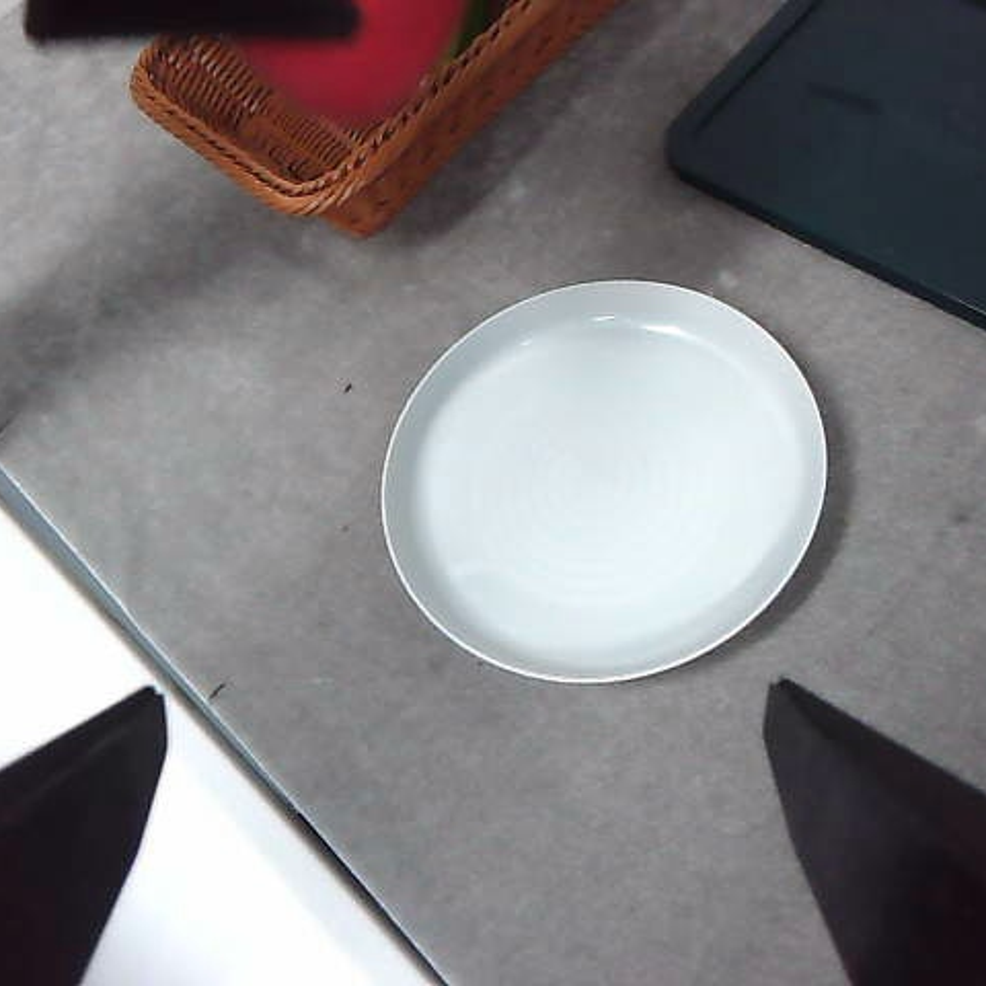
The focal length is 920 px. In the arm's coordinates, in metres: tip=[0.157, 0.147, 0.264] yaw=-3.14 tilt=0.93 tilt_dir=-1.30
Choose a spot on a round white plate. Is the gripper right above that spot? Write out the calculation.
Round white plate: pixel (602, 481)
Going straight down, the gripper lands at: (687, 902)
Offset right in the picture ≈ -0.017 m
Offset up in the picture ≈ 0.164 m
Picture right, in the arm's axes = (cos(yaw), sin(yaw)) = (cos(-3.14), sin(-3.14)) = (-1.000, -0.002)
Picture up, in the arm's axes = (-sin(yaw), cos(yaw)) = (0.002, -1.000)
Move = offset right · picture right + offset up · picture up = -0.017 · (-1.000, -0.002) + 0.164 · (0.002, -1.000) = (0.017, -0.164) m
New position = tip + move = (0.157, 0.147) + (0.017, -0.164) = (0.174, -0.017) m
Distance to move = √(0.017² + (-0.164)²) = 0.165 m
Lined up (within 0.02 m)? 0.165 ≥ 0.02, so no
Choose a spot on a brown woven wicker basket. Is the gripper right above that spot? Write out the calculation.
Brown woven wicker basket: pixel (397, 148)
Going straight down, the gripper lands at: (687, 902)
Offset right in the picture ≈ -0.093 m
Offset up in the picture ≈ 0.324 m
Picture right, in the arm's axes = (cos(yaw), sin(yaw)) = (cos(-3.14), sin(-3.14)) = (-1.000, -0.002)
Picture up, in the arm's axes = (-sin(yaw), cos(yaw)) = (0.002, -1.000)
Move = offset right · picture right + offset up · picture up = -0.093 · (-1.000, -0.002) + 0.324 · (0.002, -1.000) = (0.094, -0.324) m
New position = tip + move = (0.157, 0.147) + (0.094, -0.324) = (0.251, -0.177) m
Distance to move = √(0.094² + (-0.324)²) = 0.337 m
Lined up (within 0.02 m)? 0.337 ≥ 0.02, so no
